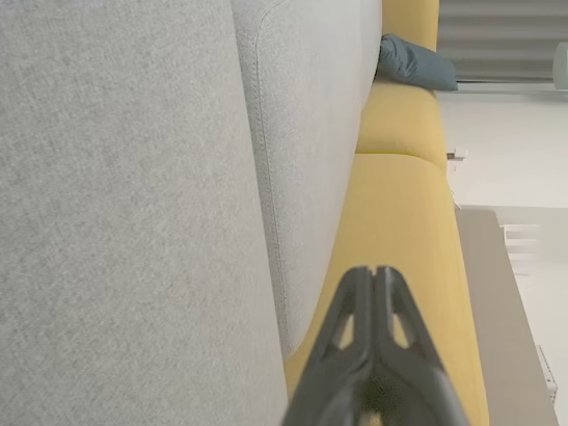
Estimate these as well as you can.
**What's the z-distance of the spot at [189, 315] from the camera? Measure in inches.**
About 11.4 inches.

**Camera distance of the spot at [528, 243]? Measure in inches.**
About 78.7 inches.

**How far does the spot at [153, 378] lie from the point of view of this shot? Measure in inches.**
About 10.0 inches.

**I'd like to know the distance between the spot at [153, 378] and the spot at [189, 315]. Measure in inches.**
About 1.8 inches.

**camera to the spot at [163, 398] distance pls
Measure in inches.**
About 10.3 inches.

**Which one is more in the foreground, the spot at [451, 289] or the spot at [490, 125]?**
The spot at [451, 289].

